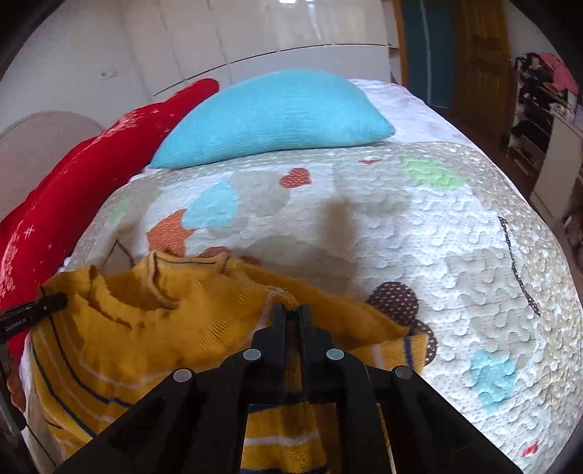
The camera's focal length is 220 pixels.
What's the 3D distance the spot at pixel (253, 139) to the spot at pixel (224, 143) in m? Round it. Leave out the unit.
0.05
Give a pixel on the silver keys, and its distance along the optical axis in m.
not found
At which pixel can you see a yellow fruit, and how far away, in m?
no yellow fruit in this image
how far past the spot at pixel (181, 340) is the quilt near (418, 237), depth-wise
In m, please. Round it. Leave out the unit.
0.04
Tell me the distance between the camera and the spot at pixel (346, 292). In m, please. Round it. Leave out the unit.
0.19
